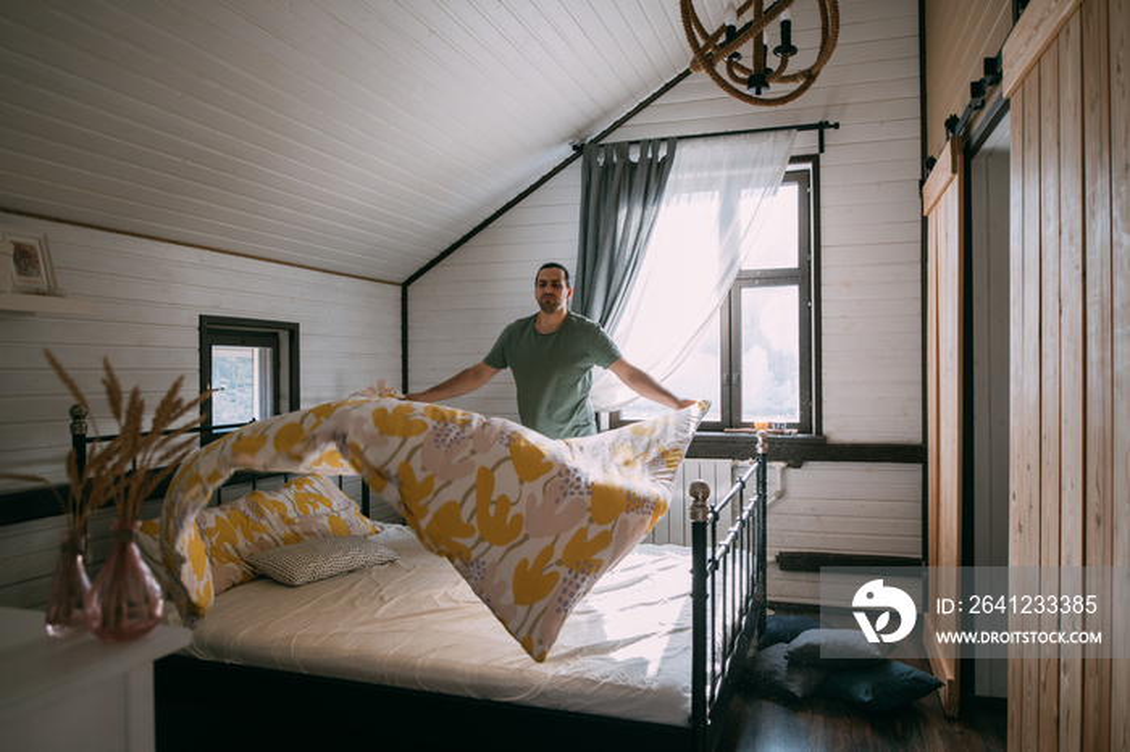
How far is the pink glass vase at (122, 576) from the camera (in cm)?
116.9
